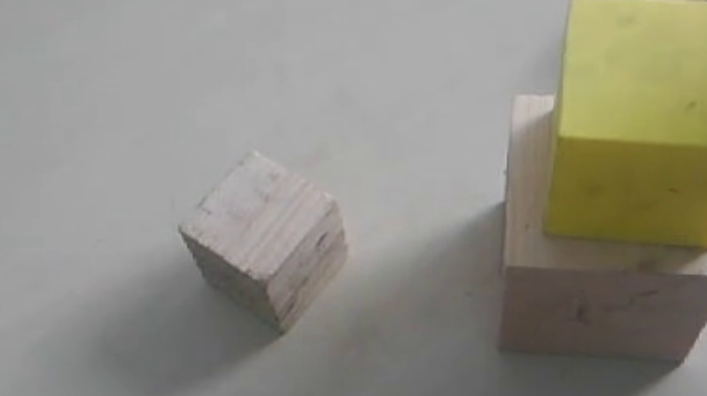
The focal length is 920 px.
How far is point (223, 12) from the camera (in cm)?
51.0
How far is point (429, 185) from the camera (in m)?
0.45
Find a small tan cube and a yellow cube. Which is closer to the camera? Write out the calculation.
Small tan cube: pixel (266, 240), depth ~ 38.4 cm
Yellow cube: pixel (657, 105), depth ~ 28.8 cm
Compare the depths: 28.8 < 38.4
Closer to the camera: yellow cube
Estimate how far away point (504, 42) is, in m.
0.48
